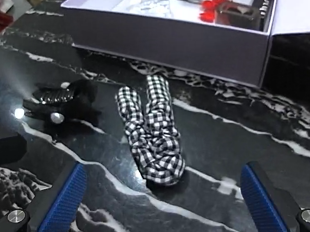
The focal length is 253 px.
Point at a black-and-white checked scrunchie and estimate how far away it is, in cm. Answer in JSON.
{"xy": [153, 127], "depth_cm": 17.0}
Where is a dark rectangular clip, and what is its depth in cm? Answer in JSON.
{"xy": [244, 14], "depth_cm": 22.1}
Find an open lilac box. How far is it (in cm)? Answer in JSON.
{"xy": [168, 37], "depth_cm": 22.2}
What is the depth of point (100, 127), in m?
0.208
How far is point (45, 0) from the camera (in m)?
0.424
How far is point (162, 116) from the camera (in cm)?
17.5
